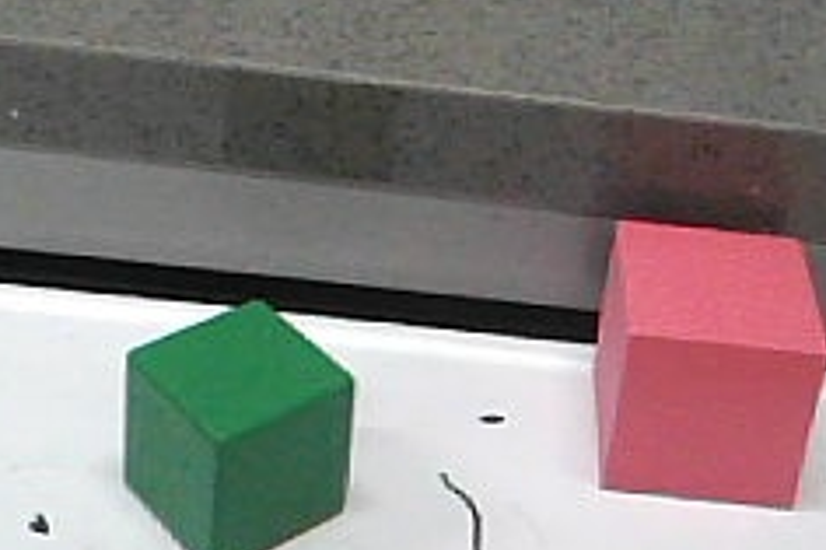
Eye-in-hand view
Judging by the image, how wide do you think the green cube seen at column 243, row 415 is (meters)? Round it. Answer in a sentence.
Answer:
From the image, the width of the green cube seen at column 243, row 415 is estimated at 0.07 m.
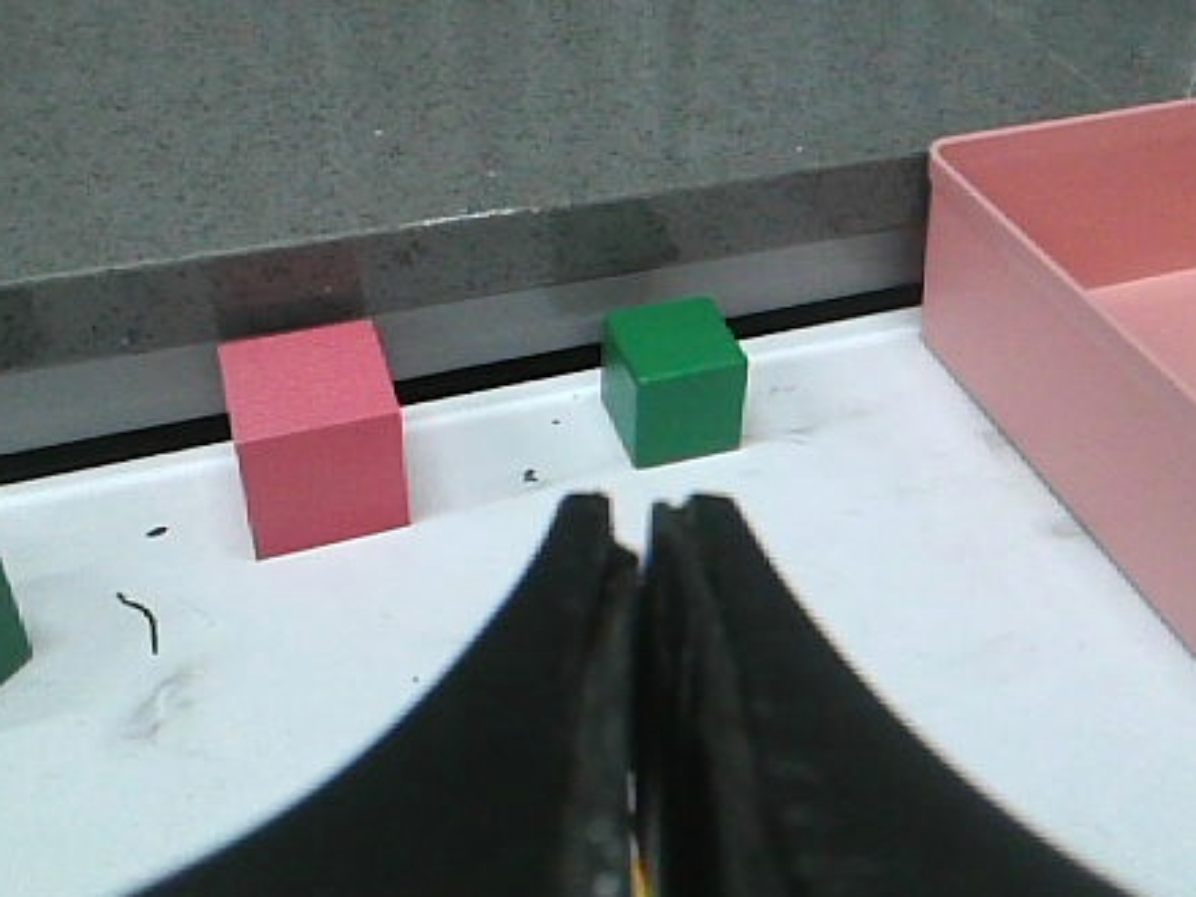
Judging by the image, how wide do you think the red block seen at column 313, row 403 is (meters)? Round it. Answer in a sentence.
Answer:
From the image, the width of the red block seen at column 313, row 403 is estimated at 0.06 m.
